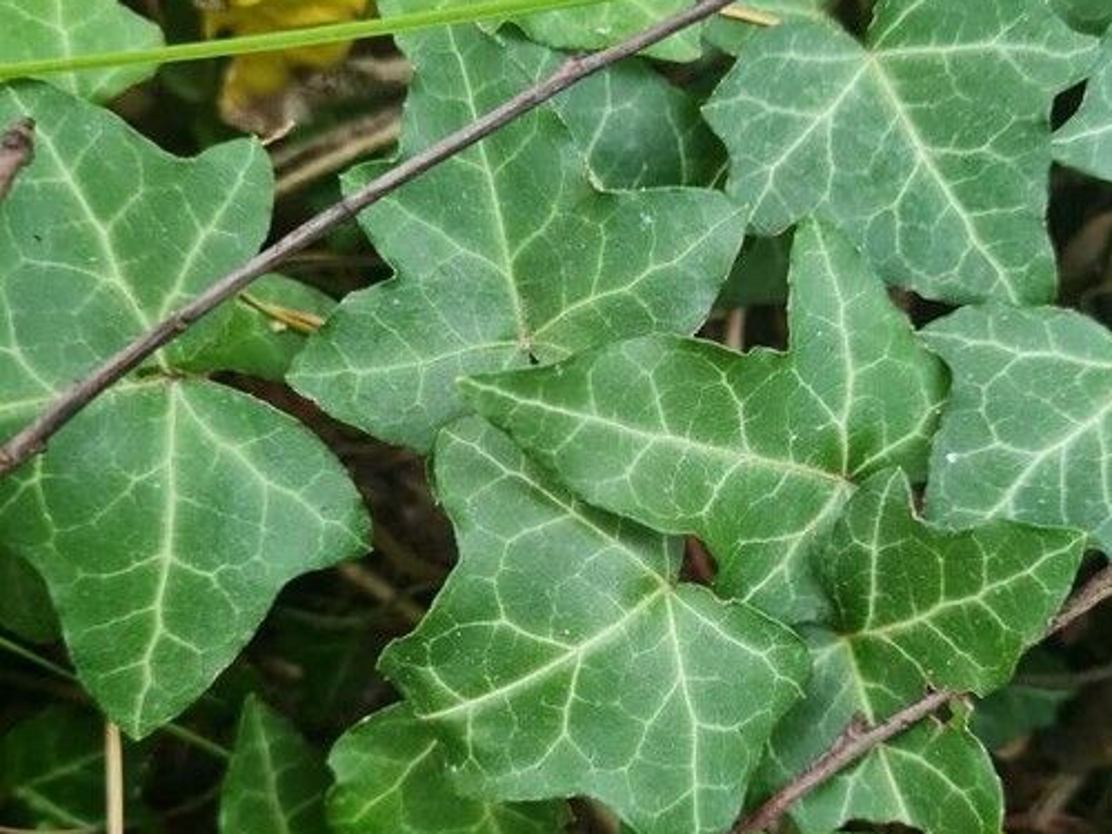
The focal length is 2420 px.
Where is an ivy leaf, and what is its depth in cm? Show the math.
Location: (741, 425)
Edges: (532, 452), (937, 385)
Apparent size = sqrt((937 - 532)**2 + (452 - 385)**2) = 411 px
Physical size ~ 4.9 cm
Depth = focal length * physical size / apparent size = 2420 * 4.9 / 411 = 28.9 cm
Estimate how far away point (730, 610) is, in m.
0.289
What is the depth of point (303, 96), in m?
0.326
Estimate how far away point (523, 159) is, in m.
0.293
